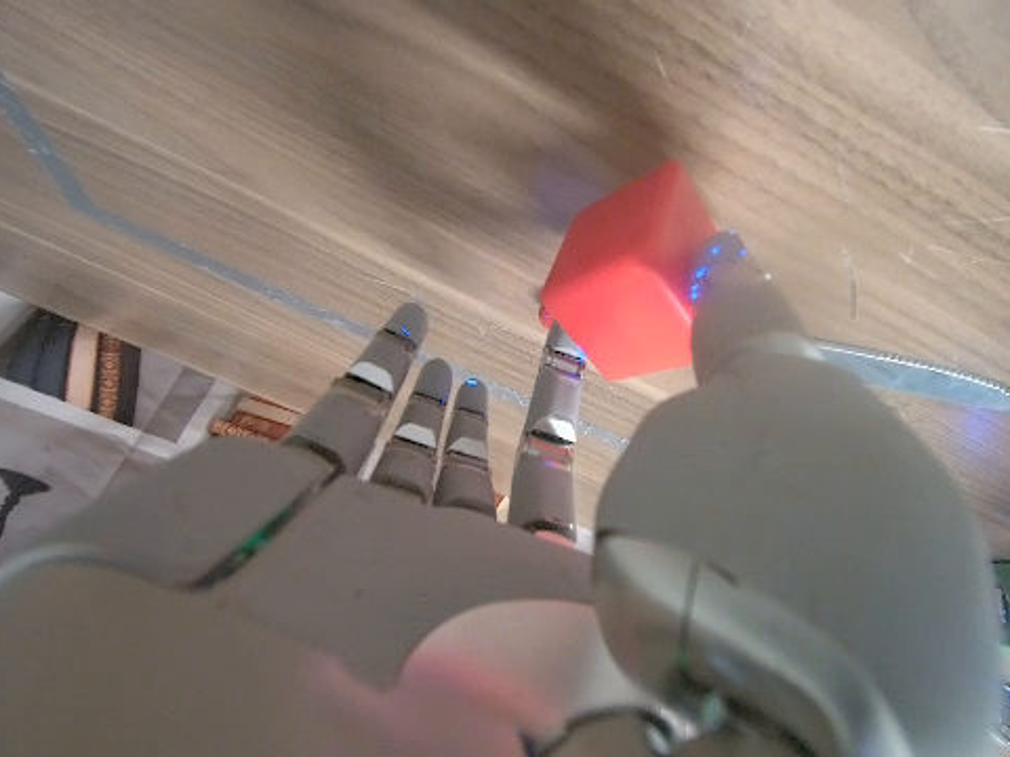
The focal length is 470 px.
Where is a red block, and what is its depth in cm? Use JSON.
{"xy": [615, 293], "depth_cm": 12.8}
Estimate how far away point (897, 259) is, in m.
0.16
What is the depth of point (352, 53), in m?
0.16
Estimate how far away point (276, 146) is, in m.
0.20
